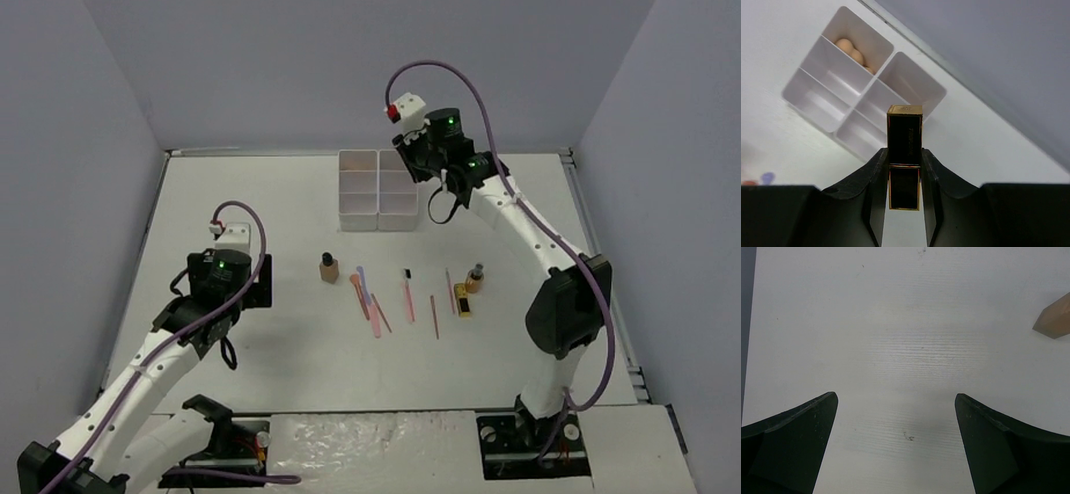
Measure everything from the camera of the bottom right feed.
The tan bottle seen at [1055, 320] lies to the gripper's right.
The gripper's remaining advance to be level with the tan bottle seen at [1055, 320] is 10.6 centimeters.
